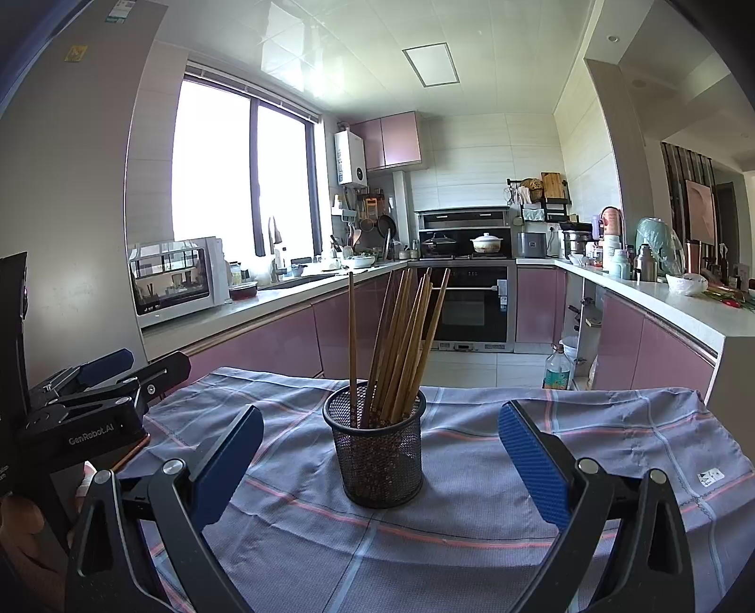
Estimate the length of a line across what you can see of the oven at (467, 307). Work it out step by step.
Actual span ≈ 78.5 cm
Edges: (467, 260), (467, 351)
Apparent span = 351 − 260 = 91 px
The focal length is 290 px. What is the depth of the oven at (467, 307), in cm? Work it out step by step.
Distance = focal length × actual span / apparent span = 290 × 78.5 / 91 = 250.2 cm
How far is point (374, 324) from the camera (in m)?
1.875
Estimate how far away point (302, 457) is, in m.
0.308
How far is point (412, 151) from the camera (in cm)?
242.9
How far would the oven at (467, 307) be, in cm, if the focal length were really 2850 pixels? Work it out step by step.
Distance = focal length × actual span / apparent span = 2850 × 78.5 / 91 = 2458.5 cm
